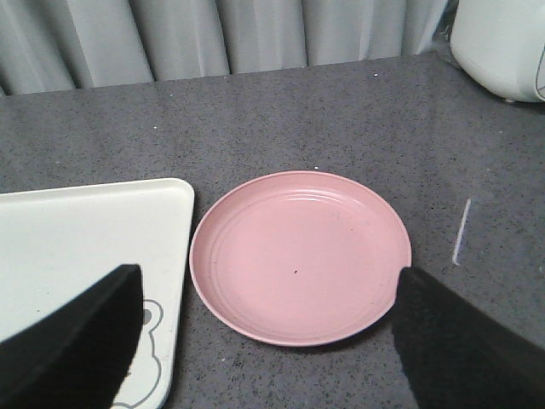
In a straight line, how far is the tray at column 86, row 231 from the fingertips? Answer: 388 mm
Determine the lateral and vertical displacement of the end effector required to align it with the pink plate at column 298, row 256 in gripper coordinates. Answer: 27 mm to the right; 132 mm down
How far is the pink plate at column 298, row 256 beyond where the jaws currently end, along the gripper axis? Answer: 253 mm
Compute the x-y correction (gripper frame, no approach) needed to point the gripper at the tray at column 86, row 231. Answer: 196 mm to the left; 131 mm down
